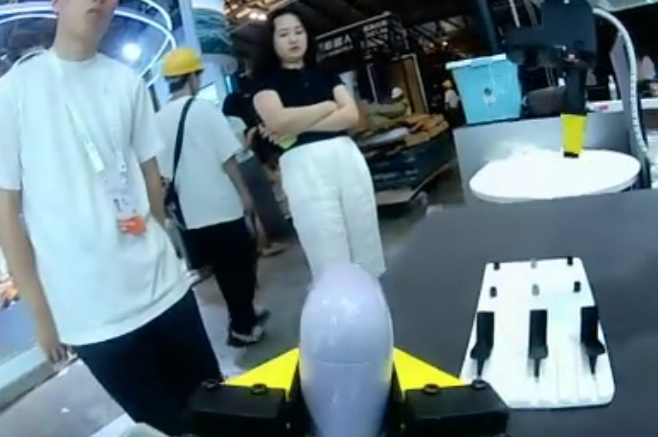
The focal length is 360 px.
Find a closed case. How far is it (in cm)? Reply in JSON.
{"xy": [346, 354], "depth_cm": 8.4}
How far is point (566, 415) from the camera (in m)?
0.23
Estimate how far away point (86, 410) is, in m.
1.33
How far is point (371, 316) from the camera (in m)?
0.09
